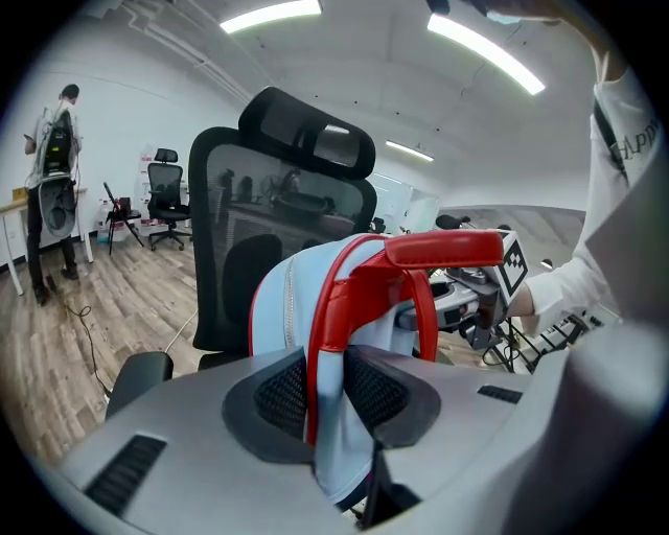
- Distance from camera to the surface at <459, 193> minus distance to the surface at <252, 236>: what is it?
- about 10.6 ft
- Measure the surface at <252, 236> to the surface at <409, 139>, straight line.
- about 15.3 ft
- From this vantage point, how far off is the surface at <409, 139>?
- about 10.1 ft
- Determine whether the surface at <227, 291> is positioned farther from the camera than the surface at <429, 169>.
- no
- Which is nearer in depth, the surface at <430, 177> or the surface at <234, 153>?
- the surface at <234, 153>
- Distance of the surface at <459, 193> relative to the surface at <430, 177>?
- about 3.3 ft
- distance from the surface at <429, 169> to the surface at <234, 153>?
- about 17.7 ft
